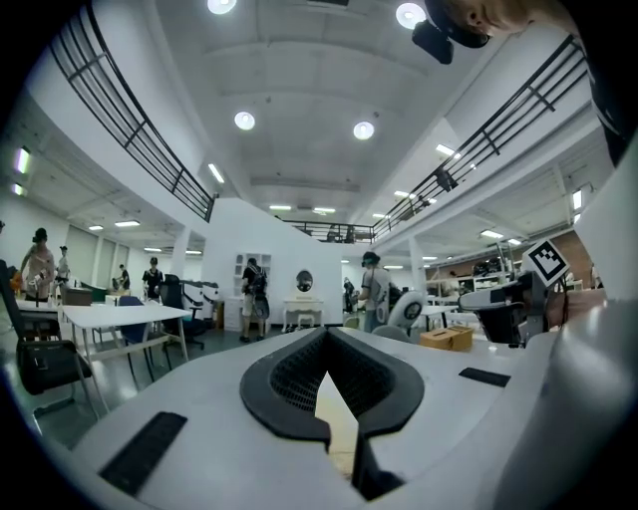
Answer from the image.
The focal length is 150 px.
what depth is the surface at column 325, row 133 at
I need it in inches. About 171.9 in
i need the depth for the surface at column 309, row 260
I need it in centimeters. About 418.9 cm
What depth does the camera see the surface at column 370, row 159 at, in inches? About 210.4 in
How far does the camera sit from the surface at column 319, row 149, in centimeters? About 507.0 cm
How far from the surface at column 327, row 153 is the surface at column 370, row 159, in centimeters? About 172.2 cm
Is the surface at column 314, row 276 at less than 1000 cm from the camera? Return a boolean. True
